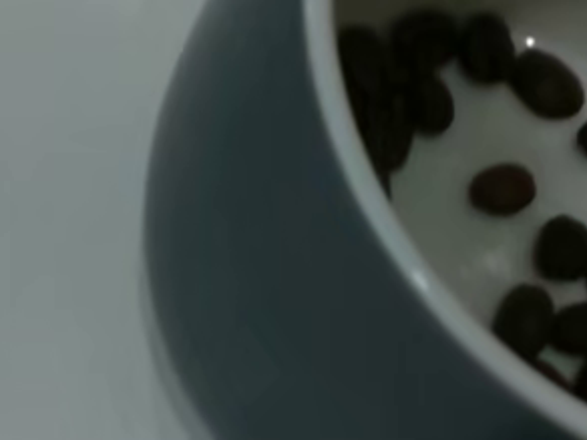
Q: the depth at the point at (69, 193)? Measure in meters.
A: 0.179 m
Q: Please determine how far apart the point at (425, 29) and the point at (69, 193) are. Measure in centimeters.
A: 6.0 cm
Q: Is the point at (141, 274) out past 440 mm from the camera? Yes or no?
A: no
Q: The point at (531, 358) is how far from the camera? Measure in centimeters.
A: 18.3 cm
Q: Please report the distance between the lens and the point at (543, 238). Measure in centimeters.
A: 19.0 cm
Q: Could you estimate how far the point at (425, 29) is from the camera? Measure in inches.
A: 7.5 in
